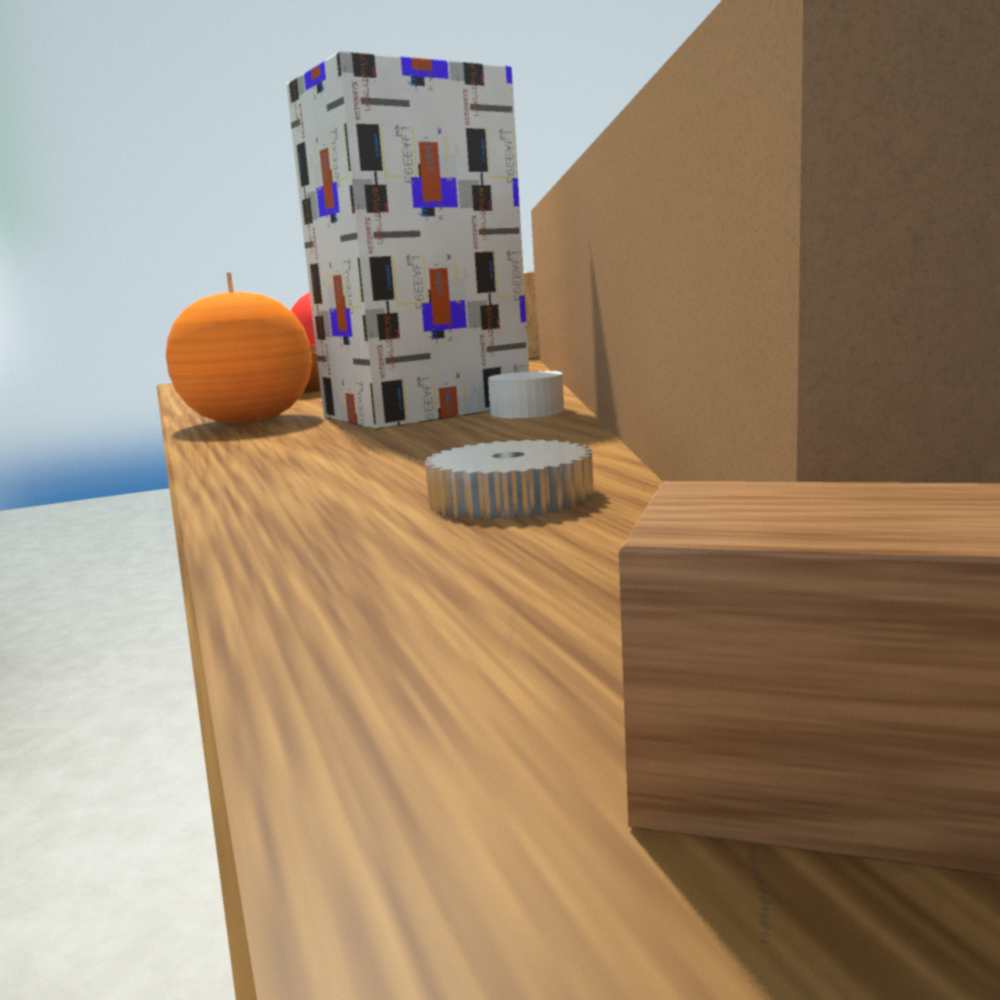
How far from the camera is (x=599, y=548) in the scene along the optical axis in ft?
0.722

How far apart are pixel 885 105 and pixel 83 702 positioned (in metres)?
2.373

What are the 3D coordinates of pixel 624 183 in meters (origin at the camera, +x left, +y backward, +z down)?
(-0.044, -0.313, -0.111)

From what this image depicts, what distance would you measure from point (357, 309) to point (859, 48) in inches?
11.99

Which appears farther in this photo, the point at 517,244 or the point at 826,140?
the point at 517,244

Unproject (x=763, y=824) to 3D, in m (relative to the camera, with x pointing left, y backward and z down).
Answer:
(-0.030, -0.102, 0.037)

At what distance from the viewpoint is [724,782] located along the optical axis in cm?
10.2

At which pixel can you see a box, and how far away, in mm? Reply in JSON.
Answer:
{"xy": [410, 234], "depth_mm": 424}

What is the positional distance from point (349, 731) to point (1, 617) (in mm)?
3142

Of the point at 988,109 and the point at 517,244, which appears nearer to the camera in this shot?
the point at 988,109

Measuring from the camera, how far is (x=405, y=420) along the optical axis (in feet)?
1.440

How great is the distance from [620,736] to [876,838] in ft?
0.130

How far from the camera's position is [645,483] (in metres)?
0.285

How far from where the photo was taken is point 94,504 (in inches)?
173.11

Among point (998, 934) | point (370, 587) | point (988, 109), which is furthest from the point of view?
point (370, 587)

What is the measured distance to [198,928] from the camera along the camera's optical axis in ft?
4.491

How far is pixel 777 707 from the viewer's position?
9.8 cm

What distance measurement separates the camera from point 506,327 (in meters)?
0.463
